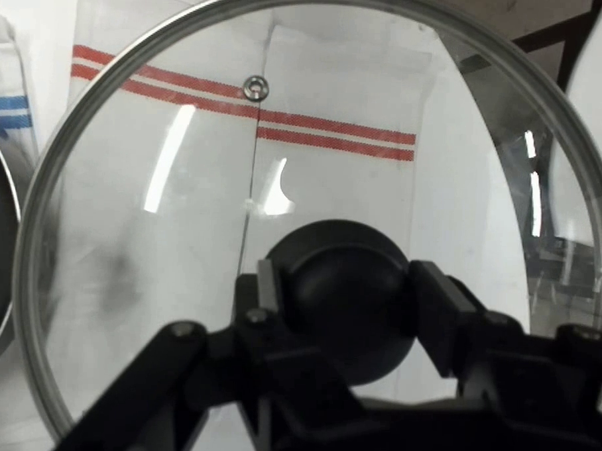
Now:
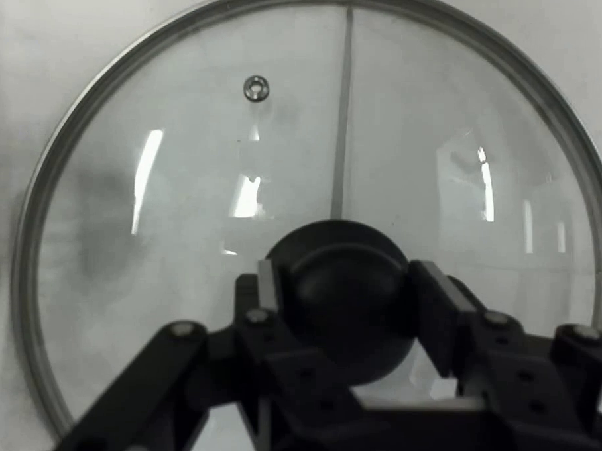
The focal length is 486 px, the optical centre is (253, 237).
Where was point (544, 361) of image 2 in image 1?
on the gripper
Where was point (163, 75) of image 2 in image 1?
[159, 218]
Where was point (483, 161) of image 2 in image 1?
hidden
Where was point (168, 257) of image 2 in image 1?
[151, 311]
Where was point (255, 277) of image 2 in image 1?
on the gripper
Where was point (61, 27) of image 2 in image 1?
[107, 188]
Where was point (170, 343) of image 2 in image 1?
on the gripper
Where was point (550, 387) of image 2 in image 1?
on the gripper
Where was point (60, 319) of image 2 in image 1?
[88, 341]
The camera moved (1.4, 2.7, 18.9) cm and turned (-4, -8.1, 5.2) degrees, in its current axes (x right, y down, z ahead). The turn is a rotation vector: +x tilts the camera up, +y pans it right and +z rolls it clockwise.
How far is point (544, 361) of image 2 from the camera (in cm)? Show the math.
Match in image 1: it moves with the camera, so can't triangulate
Depth ≈ 10.2 cm
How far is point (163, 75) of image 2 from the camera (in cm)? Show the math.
Match in image 1: (159, 218)
Lens distortion: small
Without the rotation = (159, 218) rotated by (4, 8.1, -5.2) degrees = (226, 190)
Shift in y = 190 − 75 = 115 px
Pixels from centre = 190 − 237 = -47 px
Depth = (focal length × move down − pixels from centre × move ahead) / shift = (486 × 2.7 − (-47) × 18.9) / 115 = (1312.2 − (-888.3)) / 115 = 2200.5 / 115 = 19.1 cm
